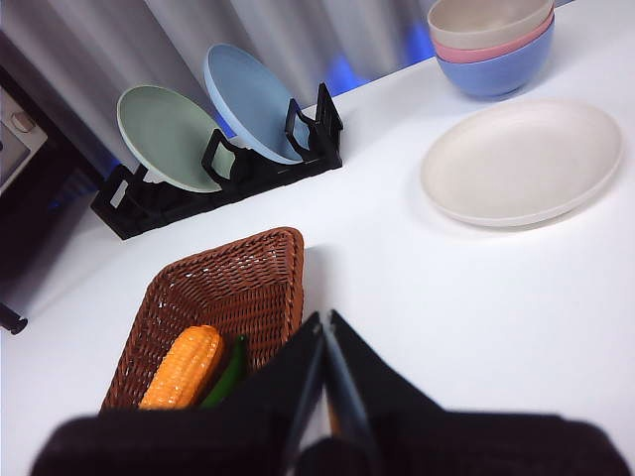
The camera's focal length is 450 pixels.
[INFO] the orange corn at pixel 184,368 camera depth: 0.411 m
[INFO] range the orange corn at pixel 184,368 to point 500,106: 0.464 m
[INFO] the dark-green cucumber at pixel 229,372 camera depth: 0.412 m
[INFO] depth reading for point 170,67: 0.810 m
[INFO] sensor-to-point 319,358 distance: 0.111 m
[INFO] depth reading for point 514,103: 0.542 m
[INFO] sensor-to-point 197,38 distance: 0.753 m
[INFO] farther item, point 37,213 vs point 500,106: Point 37,213
